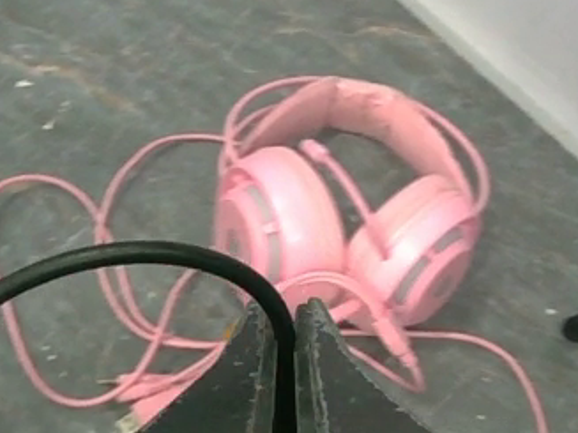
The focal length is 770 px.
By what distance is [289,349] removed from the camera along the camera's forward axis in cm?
11.4

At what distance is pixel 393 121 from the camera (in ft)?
1.815

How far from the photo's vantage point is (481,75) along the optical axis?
2.105 feet

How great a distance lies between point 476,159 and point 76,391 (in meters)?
0.304

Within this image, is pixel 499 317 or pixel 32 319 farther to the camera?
pixel 499 317

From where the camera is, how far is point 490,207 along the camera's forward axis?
1.844ft

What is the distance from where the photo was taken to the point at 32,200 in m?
0.524

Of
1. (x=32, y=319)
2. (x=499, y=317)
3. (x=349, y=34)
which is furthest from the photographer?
(x=349, y=34)

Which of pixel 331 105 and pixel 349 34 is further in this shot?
pixel 349 34

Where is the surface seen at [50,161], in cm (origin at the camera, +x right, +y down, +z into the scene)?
(-16.9, -3.9, 54.5)

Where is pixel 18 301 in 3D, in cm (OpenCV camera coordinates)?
(-17.0, 5.4, 48.1)

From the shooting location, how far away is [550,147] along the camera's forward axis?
0.602 meters

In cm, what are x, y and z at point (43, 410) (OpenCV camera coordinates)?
(-14.3, 11.3, 44.3)

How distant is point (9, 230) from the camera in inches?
20.04

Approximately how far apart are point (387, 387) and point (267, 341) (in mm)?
372

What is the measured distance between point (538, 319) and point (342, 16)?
31.0 centimetres

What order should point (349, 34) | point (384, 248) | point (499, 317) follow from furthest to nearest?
point (349, 34) > point (499, 317) > point (384, 248)

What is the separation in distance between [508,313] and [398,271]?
0.133m

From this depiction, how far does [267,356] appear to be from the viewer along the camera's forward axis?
110 mm

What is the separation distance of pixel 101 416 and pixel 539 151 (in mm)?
382

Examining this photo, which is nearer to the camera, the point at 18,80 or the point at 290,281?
the point at 290,281

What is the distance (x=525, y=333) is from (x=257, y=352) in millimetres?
430

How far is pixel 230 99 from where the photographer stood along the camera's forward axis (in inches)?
23.41
